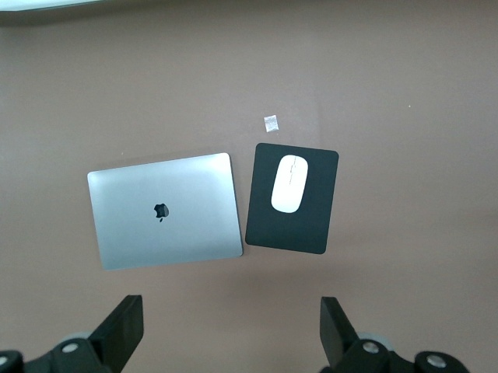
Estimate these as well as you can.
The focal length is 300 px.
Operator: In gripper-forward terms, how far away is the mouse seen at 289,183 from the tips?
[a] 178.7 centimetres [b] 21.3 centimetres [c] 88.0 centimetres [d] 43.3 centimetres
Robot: [d]
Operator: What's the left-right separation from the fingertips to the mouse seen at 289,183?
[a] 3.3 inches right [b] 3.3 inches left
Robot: [a]
